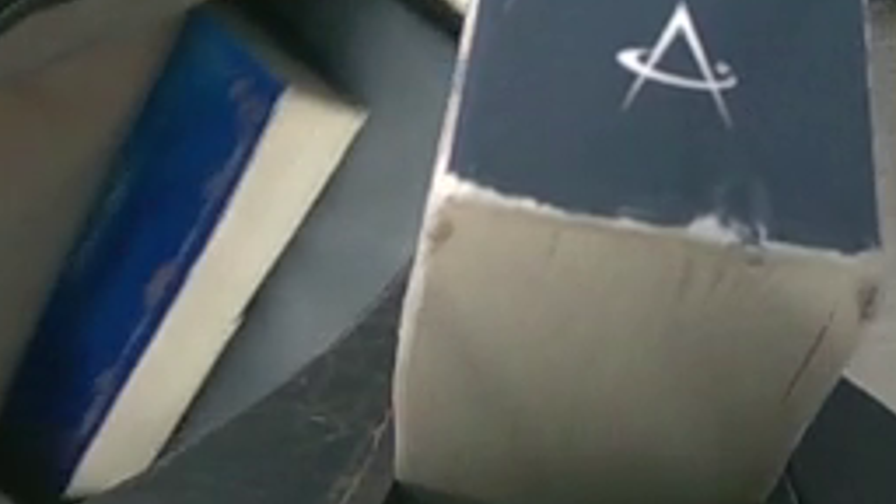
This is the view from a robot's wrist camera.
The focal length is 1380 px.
Does moving the thick book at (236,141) to the image centre require increasing its x-coordinate?
yes
Using clock directions with 12 straight ahead, is the thick book nearer 9 o'clock or 3 o'clock for someone behind the camera facing the same way?
9 o'clock
